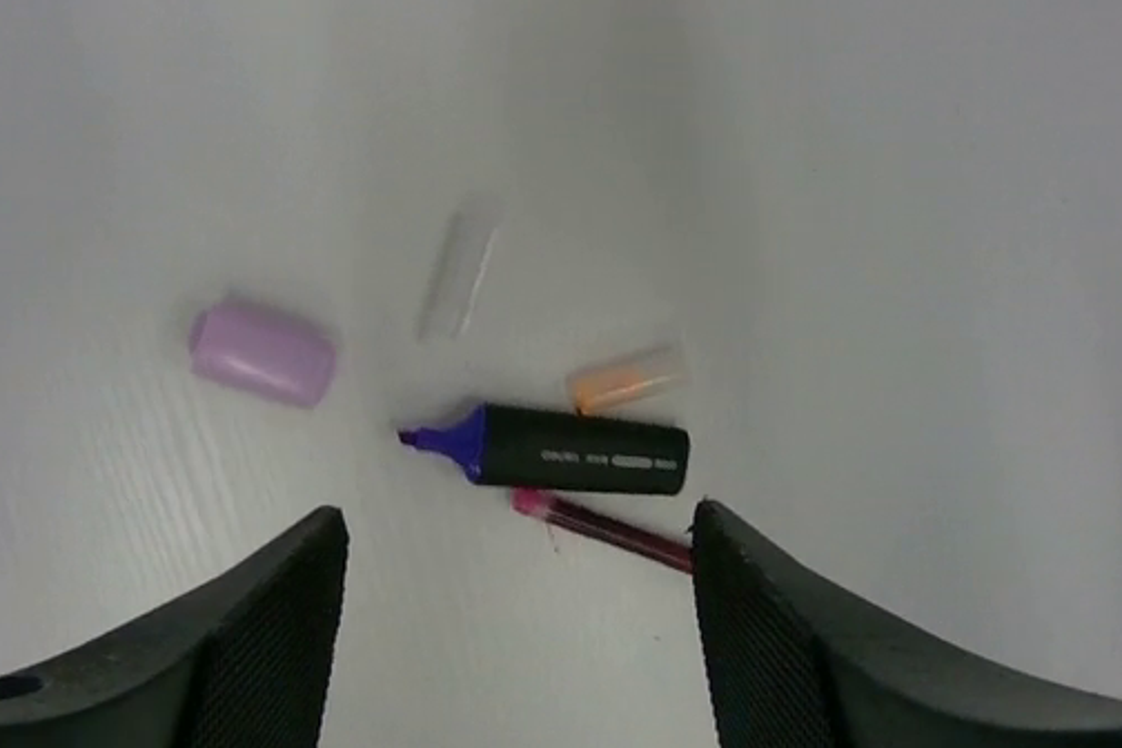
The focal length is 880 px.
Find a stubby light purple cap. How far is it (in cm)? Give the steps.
Position in the image: (266, 352)
Edge pixels: (191, 328), (333, 373)
Apparent size = sqrt((333 - 191)^2 + (373 - 328)^2) = 149 px
Actual size ≈ 4.4 cm
Depth = focal length * actual size / apparent size = 880 * 4.4 / 149 = 26.0 cm
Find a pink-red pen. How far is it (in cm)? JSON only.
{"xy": [546, 508], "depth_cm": 29.9}
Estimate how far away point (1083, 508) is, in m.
0.347
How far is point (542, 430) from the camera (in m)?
0.287
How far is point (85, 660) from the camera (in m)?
0.085
